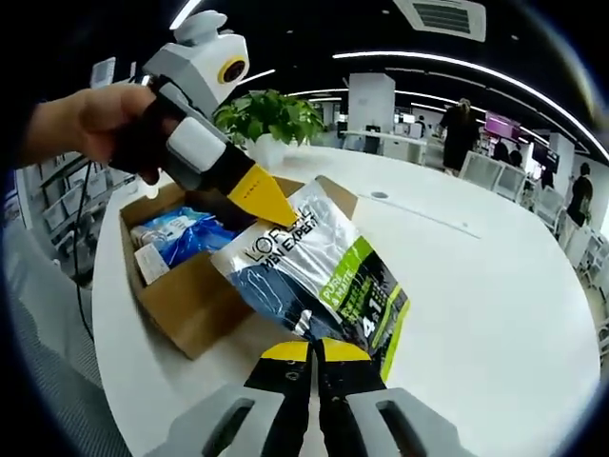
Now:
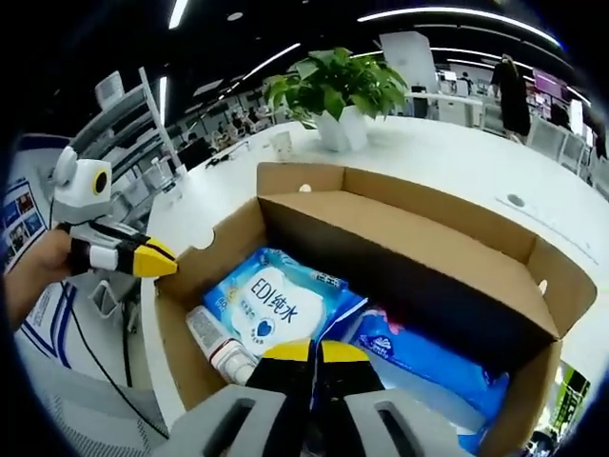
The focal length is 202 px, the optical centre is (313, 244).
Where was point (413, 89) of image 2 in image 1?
[367, 127]
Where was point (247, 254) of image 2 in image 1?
[173, 209]
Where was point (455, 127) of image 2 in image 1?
[371, 156]
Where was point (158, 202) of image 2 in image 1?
[117, 194]
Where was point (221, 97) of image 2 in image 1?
hidden
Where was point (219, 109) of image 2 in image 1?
hidden
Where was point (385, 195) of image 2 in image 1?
hidden
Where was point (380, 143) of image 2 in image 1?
[292, 164]
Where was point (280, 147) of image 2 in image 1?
hidden
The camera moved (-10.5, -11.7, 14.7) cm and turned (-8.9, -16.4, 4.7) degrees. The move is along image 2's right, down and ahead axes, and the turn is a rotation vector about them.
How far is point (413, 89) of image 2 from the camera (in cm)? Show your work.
Same point in image 1: (367, 127)
Lens distortion: too large to triangulate
Depth by eye ≈ 321.2 cm
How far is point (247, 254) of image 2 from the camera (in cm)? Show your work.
Same point in image 1: (173, 209)
Lens distortion: too large to triangulate
Depth by eye ≈ 23.0 cm
